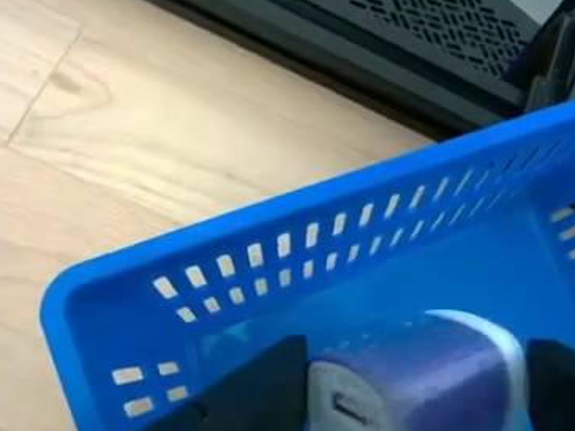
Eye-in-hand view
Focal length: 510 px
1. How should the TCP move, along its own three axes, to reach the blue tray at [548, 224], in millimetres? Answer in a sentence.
The blue tray is 50mm to the right, 10mm up and 68mm forward.
